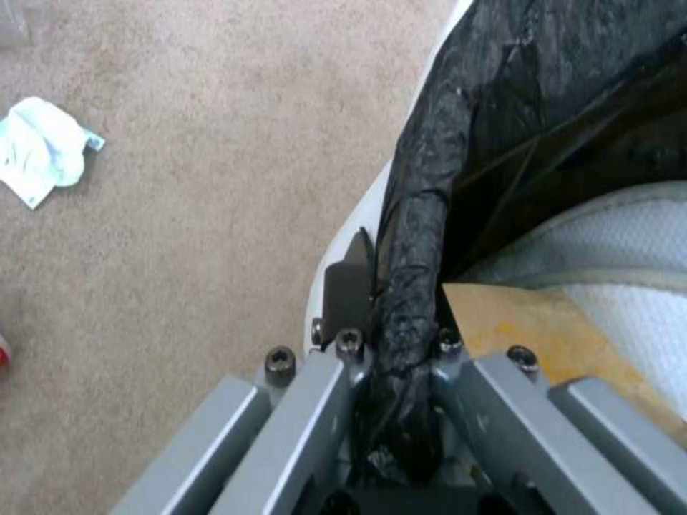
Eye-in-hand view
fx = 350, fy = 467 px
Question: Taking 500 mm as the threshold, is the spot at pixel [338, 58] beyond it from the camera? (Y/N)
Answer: Y

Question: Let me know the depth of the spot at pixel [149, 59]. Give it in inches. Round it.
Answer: 20 in

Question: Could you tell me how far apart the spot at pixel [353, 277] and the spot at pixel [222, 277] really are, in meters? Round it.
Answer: 0.36 m

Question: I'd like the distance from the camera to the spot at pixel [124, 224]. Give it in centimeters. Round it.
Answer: 43 cm

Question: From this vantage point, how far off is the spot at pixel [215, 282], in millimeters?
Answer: 433 mm

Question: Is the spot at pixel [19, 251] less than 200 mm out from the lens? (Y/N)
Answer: N

